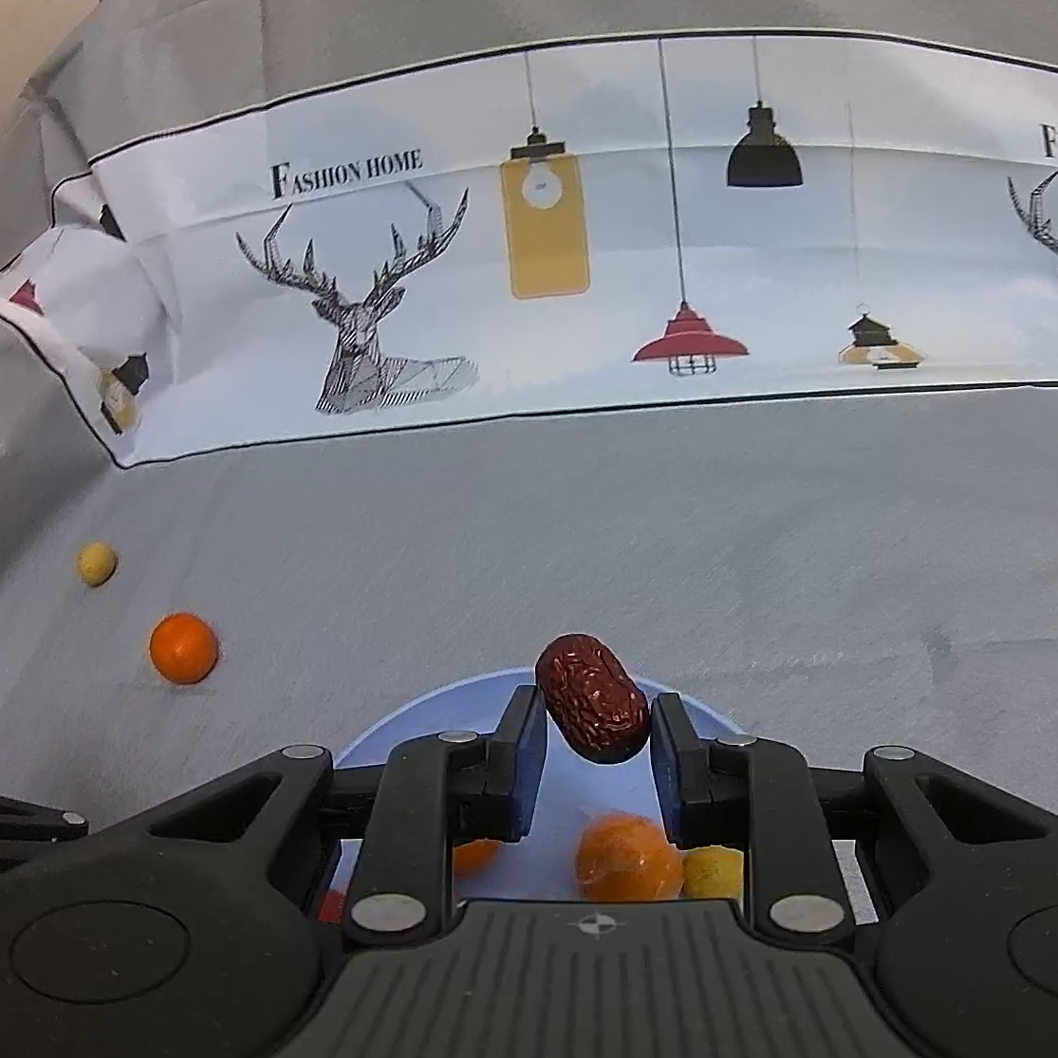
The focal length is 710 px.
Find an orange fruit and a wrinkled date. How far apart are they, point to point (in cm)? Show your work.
Orange fruit: pixel (624, 861), depth: about 21.0 cm
Wrinkled date: pixel (598, 707), depth: about 13.7 cm
Difference in the image plane: about 7.0 cm
Depth difference = 21.0 - 13.7 = 7.3 cm
Straight-line distance = sqrt(difference in the image plane^2 + depth difference^2) = sqrt(7.0^2 + 7.3^2) = 10.1 cm
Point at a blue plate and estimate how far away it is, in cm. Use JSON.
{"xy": [577, 788], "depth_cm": 26.3}
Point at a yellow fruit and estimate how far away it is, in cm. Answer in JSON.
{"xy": [714, 869], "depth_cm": 21.8}
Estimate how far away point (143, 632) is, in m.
0.34
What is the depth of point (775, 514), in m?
0.36
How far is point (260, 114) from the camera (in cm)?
44.4
